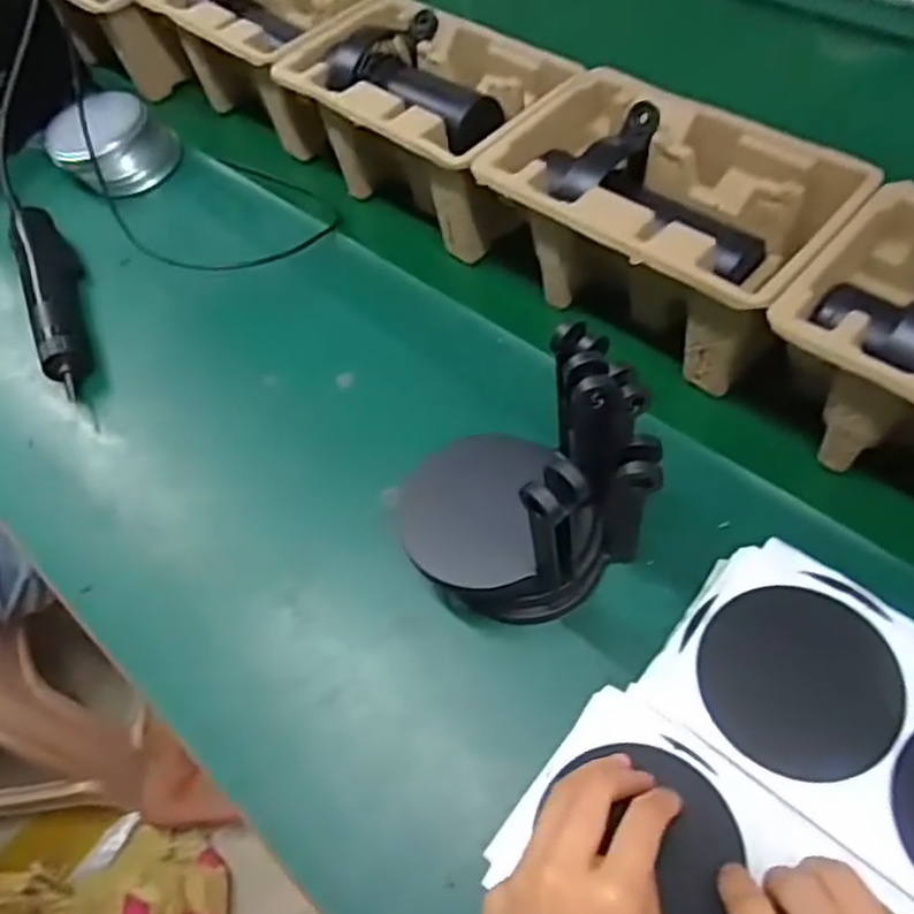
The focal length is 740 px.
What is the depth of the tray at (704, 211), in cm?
52.4
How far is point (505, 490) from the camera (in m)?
0.359
